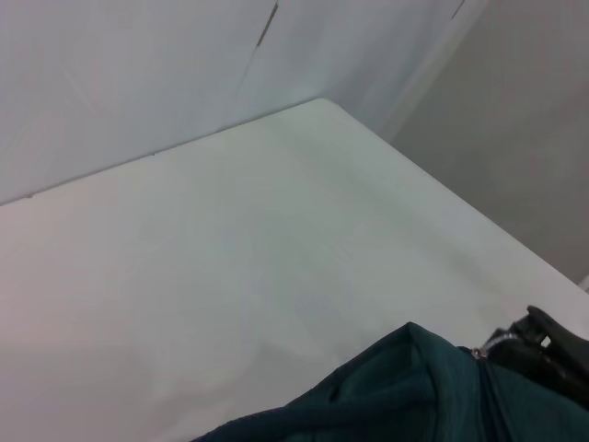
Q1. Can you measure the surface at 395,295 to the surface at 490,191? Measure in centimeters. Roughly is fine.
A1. About 105 centimeters, straight-line.

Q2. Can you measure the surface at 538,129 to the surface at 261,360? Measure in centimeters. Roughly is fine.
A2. About 120 centimeters, straight-line.

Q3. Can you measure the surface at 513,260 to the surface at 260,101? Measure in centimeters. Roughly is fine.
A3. About 37 centimeters, straight-line.

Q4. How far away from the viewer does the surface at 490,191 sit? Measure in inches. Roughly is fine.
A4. The depth is 58 inches.

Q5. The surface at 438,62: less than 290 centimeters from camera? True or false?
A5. True

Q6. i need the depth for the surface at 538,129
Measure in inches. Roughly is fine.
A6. I'd estimate 54 inches.

